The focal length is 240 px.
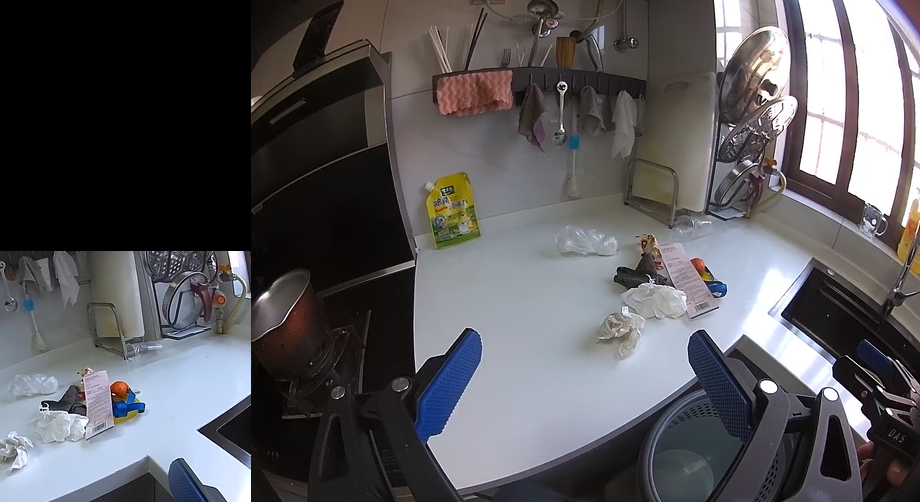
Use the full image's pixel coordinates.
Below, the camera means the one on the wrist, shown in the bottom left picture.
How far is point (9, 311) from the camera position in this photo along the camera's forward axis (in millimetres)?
661

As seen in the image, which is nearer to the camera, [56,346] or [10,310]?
[10,310]

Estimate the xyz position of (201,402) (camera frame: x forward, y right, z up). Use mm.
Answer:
(442, 151, -47)

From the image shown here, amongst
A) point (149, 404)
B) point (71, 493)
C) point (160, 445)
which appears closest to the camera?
point (71, 493)

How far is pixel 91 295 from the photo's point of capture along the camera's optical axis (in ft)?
2.682

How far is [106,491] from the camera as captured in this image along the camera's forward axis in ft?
1.040

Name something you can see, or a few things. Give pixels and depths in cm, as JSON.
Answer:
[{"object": "paper ball", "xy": [13, 448], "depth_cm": 33.5}]

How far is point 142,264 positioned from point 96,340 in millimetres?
364

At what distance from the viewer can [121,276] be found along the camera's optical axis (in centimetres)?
61.0

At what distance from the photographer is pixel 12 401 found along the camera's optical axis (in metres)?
0.564

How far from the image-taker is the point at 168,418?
41.4 centimetres

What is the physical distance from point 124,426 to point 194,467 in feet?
0.499

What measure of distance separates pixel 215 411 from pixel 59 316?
609 millimetres

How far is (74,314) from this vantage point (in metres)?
0.816

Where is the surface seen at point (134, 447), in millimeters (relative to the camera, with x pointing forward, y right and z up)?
(355, 16, -109)

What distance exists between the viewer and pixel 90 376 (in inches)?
20.13

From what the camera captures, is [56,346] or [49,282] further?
[56,346]

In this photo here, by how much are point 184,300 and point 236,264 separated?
333 millimetres
